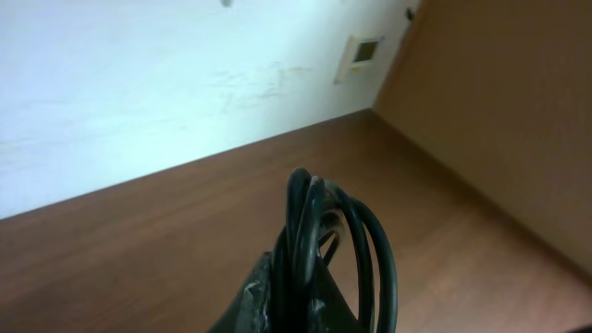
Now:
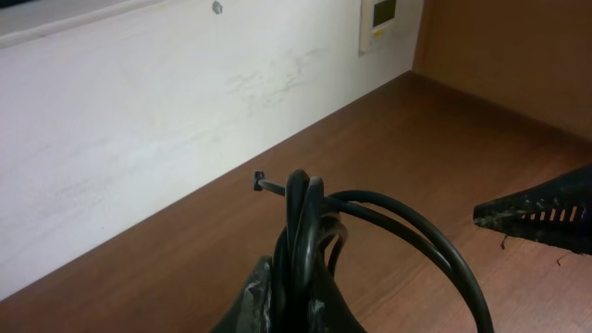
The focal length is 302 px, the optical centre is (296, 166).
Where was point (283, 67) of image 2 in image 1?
[267, 75]
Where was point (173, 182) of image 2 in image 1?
[125, 162]
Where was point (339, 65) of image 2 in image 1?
[315, 87]
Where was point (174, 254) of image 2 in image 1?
[111, 240]
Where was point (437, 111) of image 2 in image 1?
[387, 151]
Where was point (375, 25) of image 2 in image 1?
[355, 61]
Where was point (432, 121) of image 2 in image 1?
[382, 159]
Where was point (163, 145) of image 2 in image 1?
[127, 121]
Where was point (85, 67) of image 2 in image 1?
[69, 17]
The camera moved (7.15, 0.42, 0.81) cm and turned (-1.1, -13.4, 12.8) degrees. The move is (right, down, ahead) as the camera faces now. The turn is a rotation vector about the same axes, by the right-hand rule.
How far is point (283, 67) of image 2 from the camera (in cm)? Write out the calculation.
Same point in image 1: (267, 75)
Lens distortion: small
With the camera's turn undone = (267, 75) rotated by (1.1, 13.4, -12.8) degrees = (317, 70)
Shift in x = 317 - 283 = 34 px
Pixels from centre = 317 - 296 = 21 px
Depth = (focal length × move right - pixels from centre × move ahead) / shift = (302 × 7.15 - 21 × 0.81) / 34 = (2159.3 - 17.01) / 34 = 2142.29 / 34 = 63.0 cm
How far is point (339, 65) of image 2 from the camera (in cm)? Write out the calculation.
Same point in image 1: (315, 87)
Lens distortion: small
With the camera's turn undone = (315, 87) rotated by (1.1, 13.4, -12.8) degrees = (368, 67)
Shift in x = 368 - 339 = 29 px
Pixels from centre = 368 - 296 = 72 px
Depth = (focal length × move right - pixels from centre × move ahead) / shift = (302 × 7.15 - 72 × 0.81) / 29 = (2159.3 - 58.32) / 29 = 2100.98 / 29 = 72.4 cm
